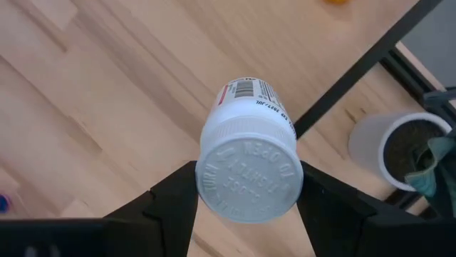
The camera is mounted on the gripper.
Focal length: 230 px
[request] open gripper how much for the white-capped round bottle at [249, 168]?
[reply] 0.04 metres
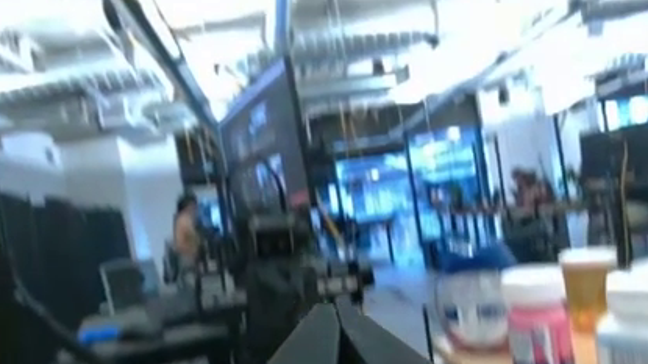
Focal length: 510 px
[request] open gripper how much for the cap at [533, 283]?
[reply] 0.04 metres
